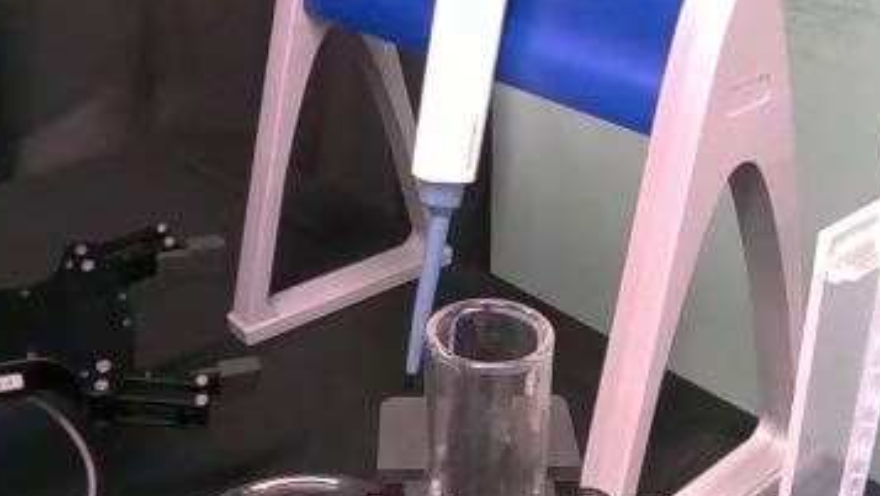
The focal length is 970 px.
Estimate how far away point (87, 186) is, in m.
0.841
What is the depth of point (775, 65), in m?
0.371
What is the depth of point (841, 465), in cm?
38.2
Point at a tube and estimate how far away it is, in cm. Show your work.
Pixel: (491, 346)
Opposite edges: (430, 461), (546, 464)
Apparent span = √((546 − 430)² + (464 − 461)²) = 116 px
True span ≈ 1.7 cm
Distance = focal length × true span ÷ apparent span = 970 × 1.7 ÷ 116 = 14.2 cm
